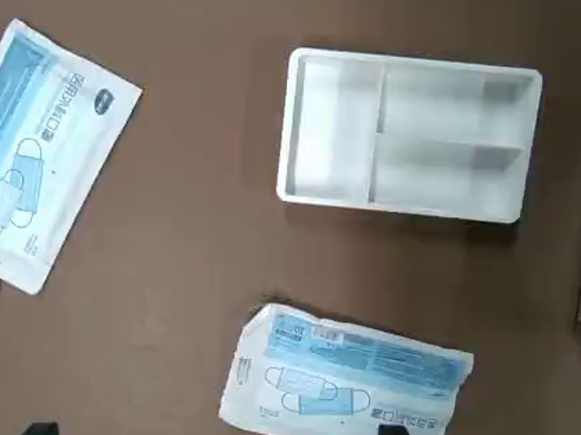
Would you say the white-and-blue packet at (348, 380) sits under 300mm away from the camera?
Nope.
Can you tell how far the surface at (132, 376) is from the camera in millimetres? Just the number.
566
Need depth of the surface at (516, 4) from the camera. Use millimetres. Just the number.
554
